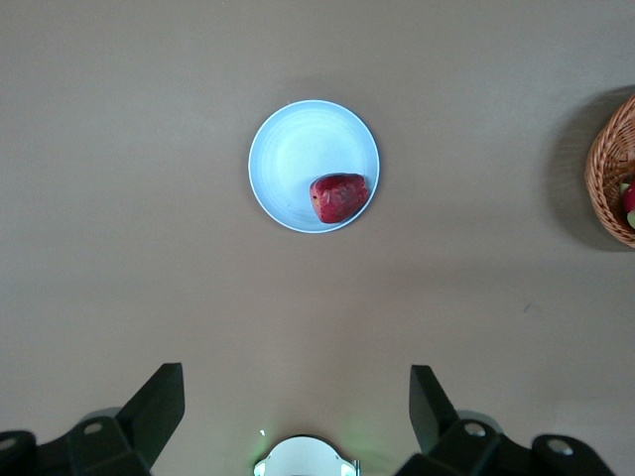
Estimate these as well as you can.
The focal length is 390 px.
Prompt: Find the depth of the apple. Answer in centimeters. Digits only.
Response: 56

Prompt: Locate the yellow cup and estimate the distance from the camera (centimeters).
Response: Not in view.

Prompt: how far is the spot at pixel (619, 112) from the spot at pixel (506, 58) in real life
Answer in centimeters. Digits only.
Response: 17

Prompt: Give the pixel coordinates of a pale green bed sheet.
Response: Pale green bed sheet not found.

